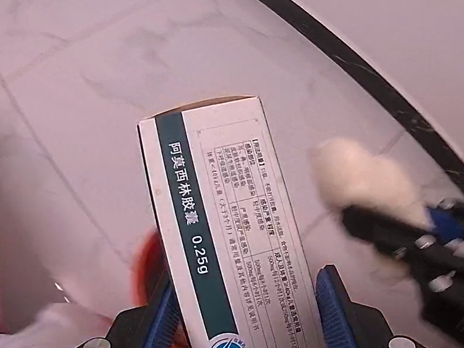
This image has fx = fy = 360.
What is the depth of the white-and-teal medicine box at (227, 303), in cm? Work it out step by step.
Real span ≈ 4.1 cm
Endpoints: (183, 316), (311, 281)
Apparent span = √((311 − 183)² + (316 − 281)²) = 133 px
Distance from the camera = focal length × real span ÷ apparent span = 360 × 4.1 ÷ 133 = 11.1 cm
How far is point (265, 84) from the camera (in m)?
0.914
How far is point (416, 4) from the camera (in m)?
0.712
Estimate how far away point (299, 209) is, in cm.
79.9
